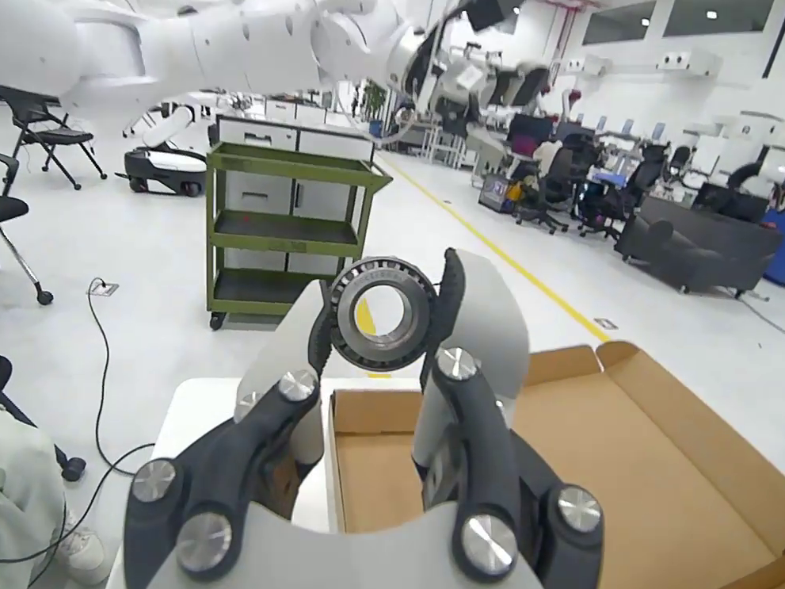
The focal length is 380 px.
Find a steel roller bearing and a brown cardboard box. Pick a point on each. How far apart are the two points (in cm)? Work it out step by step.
Steel roller bearing: pixel (388, 351), depth ≈ 12.2 cm
Brown cardboard box: pixel (695, 506), depth ≈ 37.2 cm
Gap across the image ≈ 40.9 cm
Depth gap = 37.2 - 12.2 = 25.0 cm
Total distance = √(gap across the image² + depth gap²) = √(40.9² + 25.0²) = 47.9 cm
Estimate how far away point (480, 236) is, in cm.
333.2
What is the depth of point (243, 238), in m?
1.531
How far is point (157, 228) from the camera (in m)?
2.528
